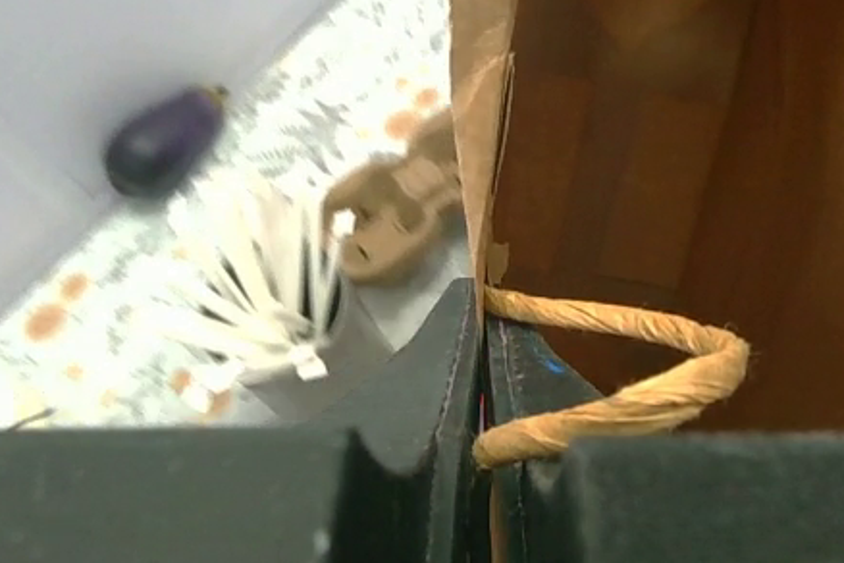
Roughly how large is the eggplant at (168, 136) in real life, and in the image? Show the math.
Actual span ≈ 14.5 cm
Opposite edges: (116, 189), (218, 87)
Span in pixels = sqrt((218 - 116)^2 + (189 - 87)^2) = 144 px
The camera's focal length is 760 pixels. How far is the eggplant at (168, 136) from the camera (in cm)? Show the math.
Depth = focal length * actual span / span in pixels = 760 * 14.5 / 144 = 76.5 cm
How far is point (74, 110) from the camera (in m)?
0.700
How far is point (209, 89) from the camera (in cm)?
78.5
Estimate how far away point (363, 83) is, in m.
0.815
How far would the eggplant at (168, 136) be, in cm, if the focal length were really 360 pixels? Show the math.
Depth = focal length * actual span / span in pixels = 360 * 14.5 / 144 = 36.2 cm
